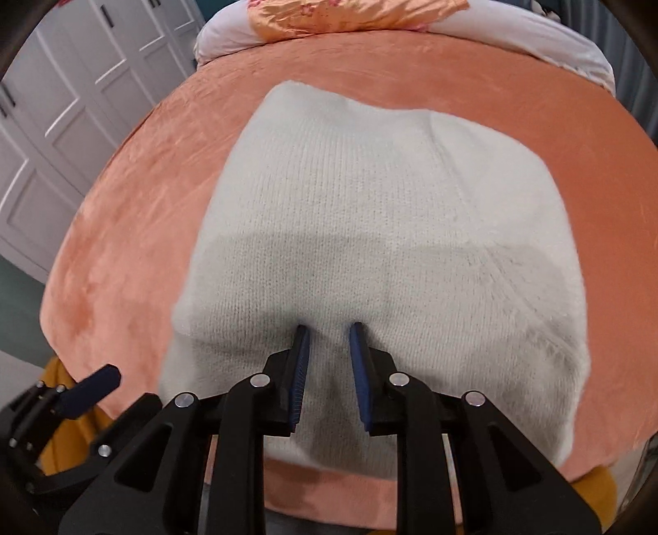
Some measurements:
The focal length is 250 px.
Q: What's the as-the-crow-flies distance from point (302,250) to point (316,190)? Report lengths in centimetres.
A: 3 cm
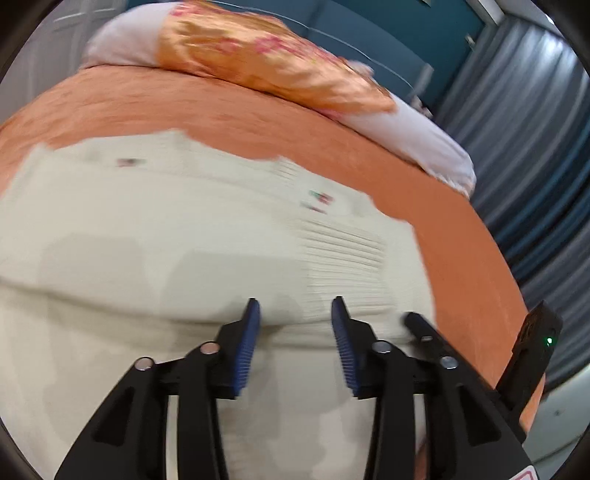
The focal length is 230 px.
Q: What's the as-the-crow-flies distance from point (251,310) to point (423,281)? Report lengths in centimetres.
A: 23 cm
